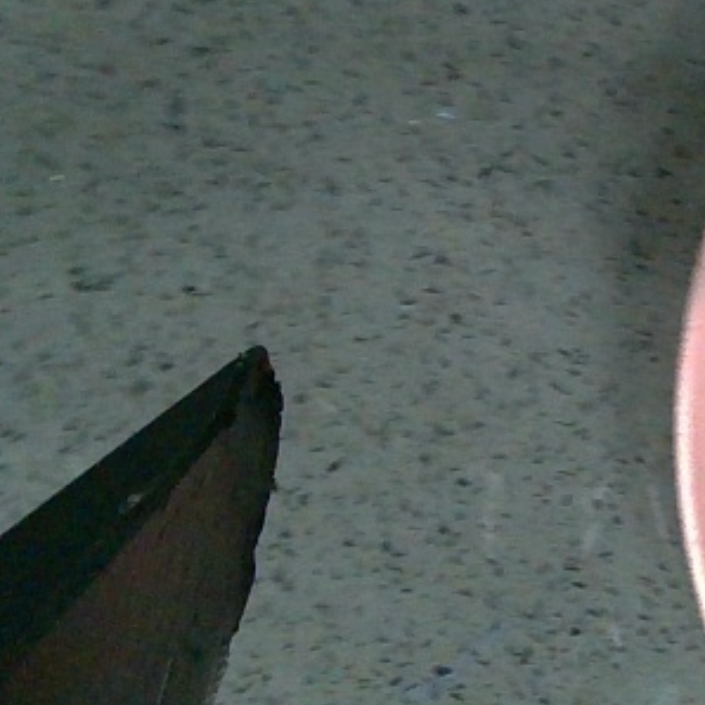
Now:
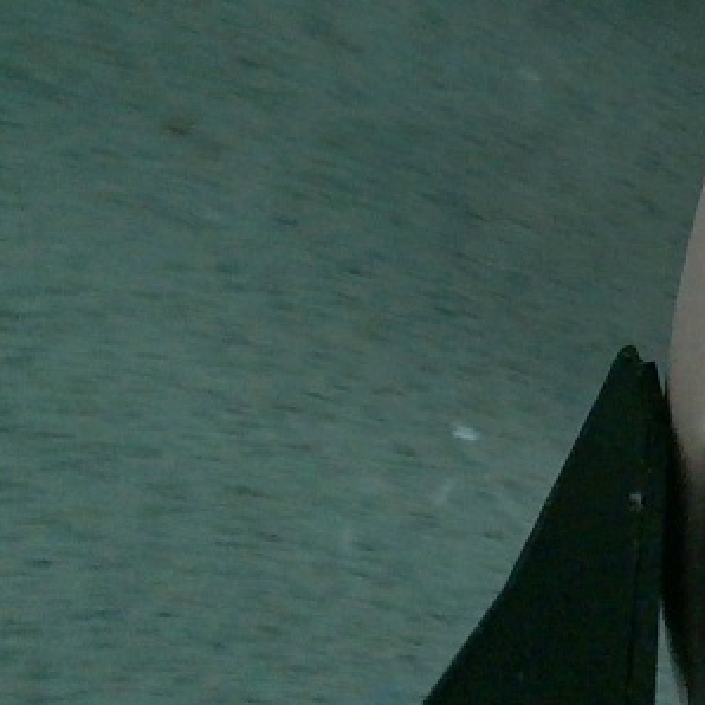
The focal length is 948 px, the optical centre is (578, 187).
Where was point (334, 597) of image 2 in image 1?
[522, 404]
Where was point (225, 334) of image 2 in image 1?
[443, 62]
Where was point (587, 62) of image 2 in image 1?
out of view
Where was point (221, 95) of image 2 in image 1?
out of view
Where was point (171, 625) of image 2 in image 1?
[328, 392]
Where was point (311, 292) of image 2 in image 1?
[551, 31]
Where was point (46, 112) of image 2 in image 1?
out of view
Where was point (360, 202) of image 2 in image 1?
out of view
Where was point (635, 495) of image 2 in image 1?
on the gripper
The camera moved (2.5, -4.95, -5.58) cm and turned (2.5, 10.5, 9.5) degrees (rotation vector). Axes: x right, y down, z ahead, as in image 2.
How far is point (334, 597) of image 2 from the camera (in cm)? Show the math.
In image 1: (522, 404)
Lens distortion: small
Corrected for the turn = (522, 404) rotated by (-2.5, -10.5, -9.5) degrees = (385, 475)
Parallax in y = 475 - 597 = -122 px
Pixels from centre = 475 - 187 = 288 px
Depth = (focal length · move down - pixels from centre · move ahead) / parallax = (948 · (-4.95) - 288 · (-5.58)) / (-122) = (-4692.6 - (-1607.04)) / (-122) = -3085.56 / (-122) = 25.3 cm
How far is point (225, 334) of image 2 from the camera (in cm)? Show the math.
In image 1: (443, 62)
Lens distortion: small
Corrected for the turn = (443, 62) rotated by (-2.5, -10.5, -9.5) degrees = (244, 139)
Parallax in y = 139 - 334 = -195 px
Pixels from centre = 139 - 187 = -48 px
Depth = (focal length · move down - pixels from centre · move ahead) / parallax = (948 · (-4.95) - (-48) · (-5.58)) / (-195) = (-4692.6 - 267.84) / (-195) = -4960.44 / (-195) = 25.4 cm
